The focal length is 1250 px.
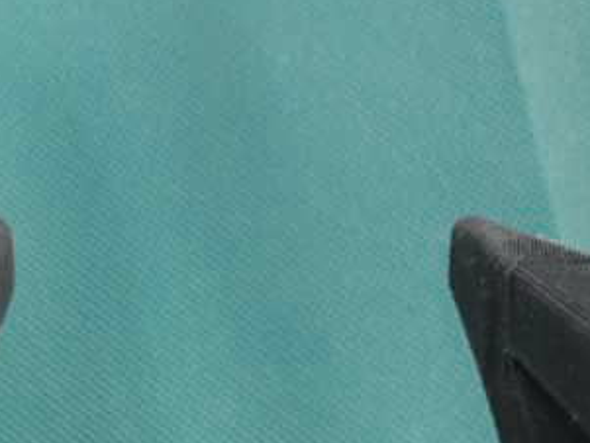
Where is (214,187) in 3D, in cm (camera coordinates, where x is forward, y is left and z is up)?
(24.5, 1.6, 0.7)

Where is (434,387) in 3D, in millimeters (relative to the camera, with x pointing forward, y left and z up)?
(239, -26, -31)

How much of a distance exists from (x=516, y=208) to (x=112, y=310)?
8.0cm

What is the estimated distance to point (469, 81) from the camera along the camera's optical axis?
247 mm

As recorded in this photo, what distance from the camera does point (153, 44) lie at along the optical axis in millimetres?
249

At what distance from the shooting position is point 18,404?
23.8cm

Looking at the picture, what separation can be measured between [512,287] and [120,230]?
0.120 meters

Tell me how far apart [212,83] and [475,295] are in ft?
0.362

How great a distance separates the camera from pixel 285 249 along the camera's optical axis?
24.3 cm

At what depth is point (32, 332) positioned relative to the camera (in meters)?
0.240

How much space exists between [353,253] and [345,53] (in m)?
0.040

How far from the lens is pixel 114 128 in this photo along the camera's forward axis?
246 mm

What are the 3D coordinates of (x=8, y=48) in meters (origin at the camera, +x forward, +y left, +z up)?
(0.249, 0.058, 0.035)

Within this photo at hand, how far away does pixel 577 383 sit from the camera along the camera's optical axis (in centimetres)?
12.1

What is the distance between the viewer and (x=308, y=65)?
0.248m

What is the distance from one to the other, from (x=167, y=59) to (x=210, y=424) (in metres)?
0.072

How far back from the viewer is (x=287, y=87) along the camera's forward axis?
24.8 centimetres

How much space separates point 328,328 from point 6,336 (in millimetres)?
62
